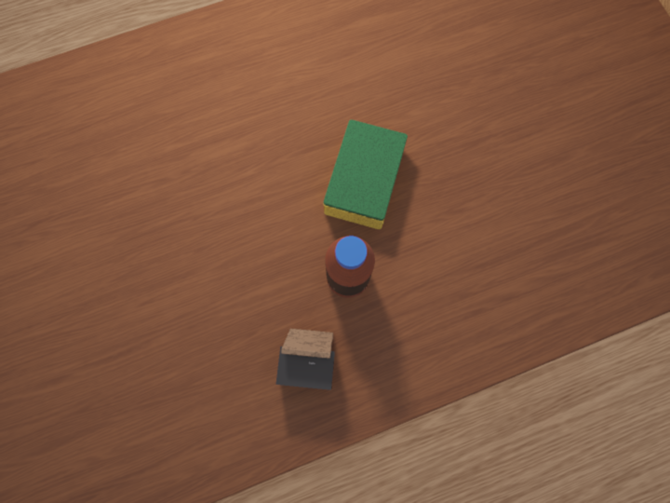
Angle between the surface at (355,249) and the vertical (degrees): 90
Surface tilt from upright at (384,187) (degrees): 90
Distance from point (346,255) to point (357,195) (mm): 125
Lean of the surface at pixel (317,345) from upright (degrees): 22
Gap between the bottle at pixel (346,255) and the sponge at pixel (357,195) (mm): 40
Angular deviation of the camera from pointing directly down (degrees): 14
